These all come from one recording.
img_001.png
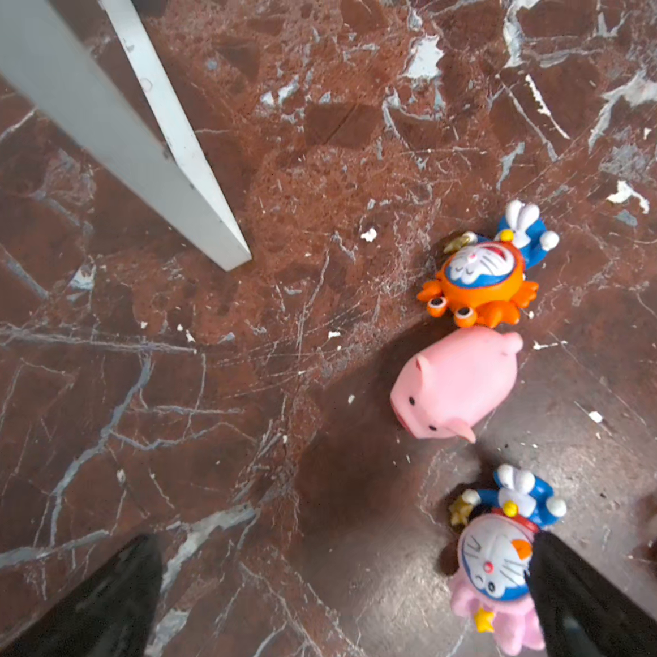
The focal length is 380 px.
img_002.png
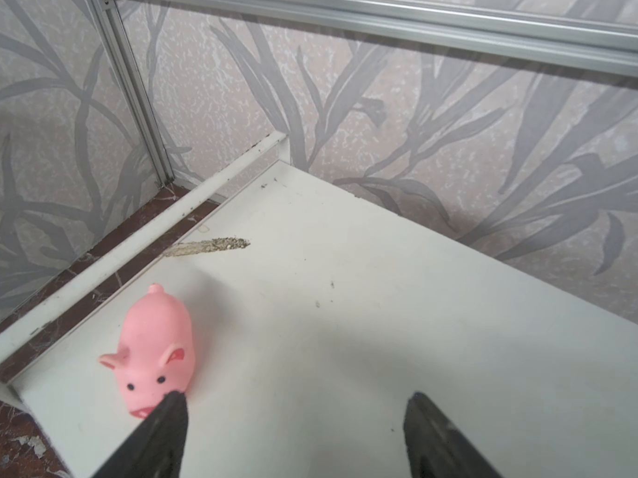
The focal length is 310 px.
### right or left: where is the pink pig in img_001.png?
Right.

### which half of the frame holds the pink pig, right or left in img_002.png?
Left.

